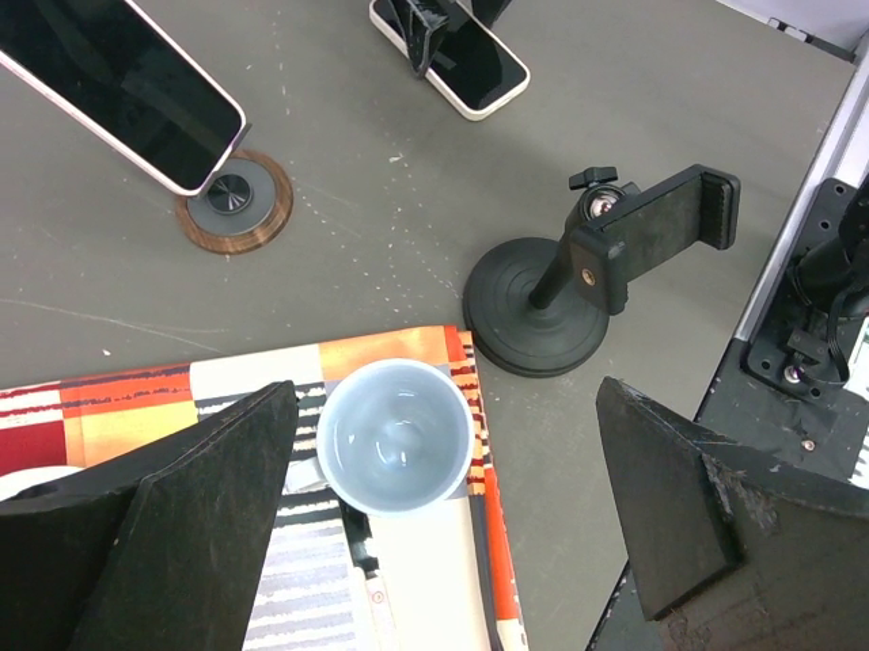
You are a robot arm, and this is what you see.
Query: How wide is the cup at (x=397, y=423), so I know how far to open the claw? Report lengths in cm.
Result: Around 8.5 centimeters.
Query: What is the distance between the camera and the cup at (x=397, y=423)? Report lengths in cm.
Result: Around 36.3 centimeters.
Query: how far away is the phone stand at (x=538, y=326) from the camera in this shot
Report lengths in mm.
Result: Around 394 millimeters.
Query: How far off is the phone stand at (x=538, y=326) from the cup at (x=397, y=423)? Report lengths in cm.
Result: Around 12.6 centimeters.
